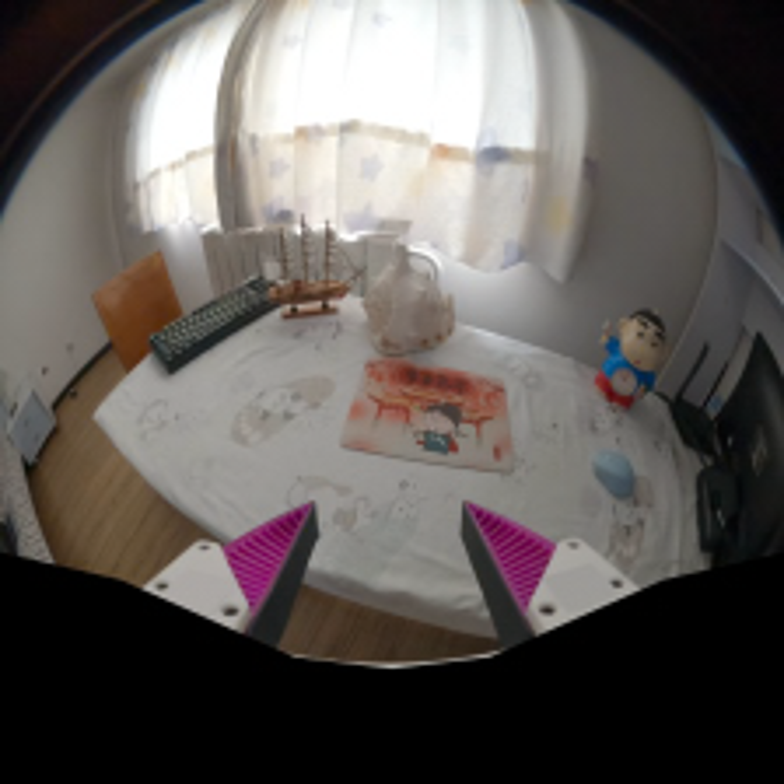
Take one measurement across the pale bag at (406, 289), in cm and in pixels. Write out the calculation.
Real span ≈ 21.0 cm
Opposite edges: (399, 246), (417, 353)
Span in pixels = √((417 − 399)² + (353 − 246)²) = 109 px
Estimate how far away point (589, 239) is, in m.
0.621
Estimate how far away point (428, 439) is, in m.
0.456
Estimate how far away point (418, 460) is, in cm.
42.9
